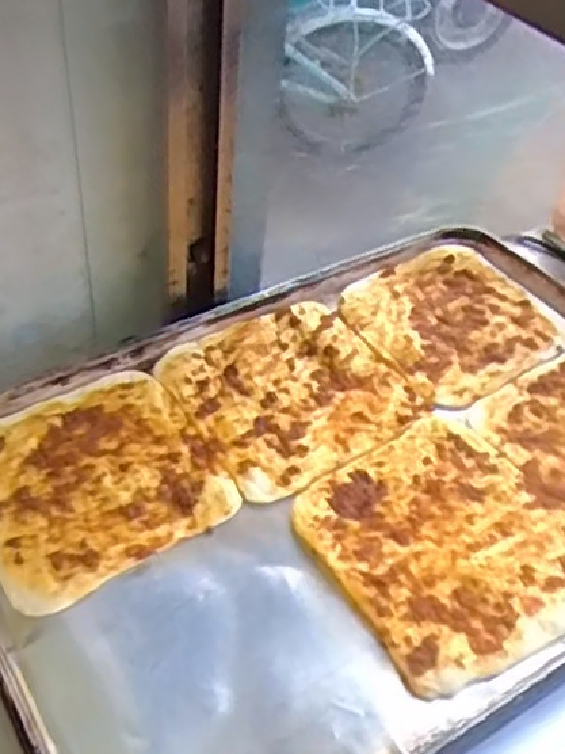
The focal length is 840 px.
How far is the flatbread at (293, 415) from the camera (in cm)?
71.4
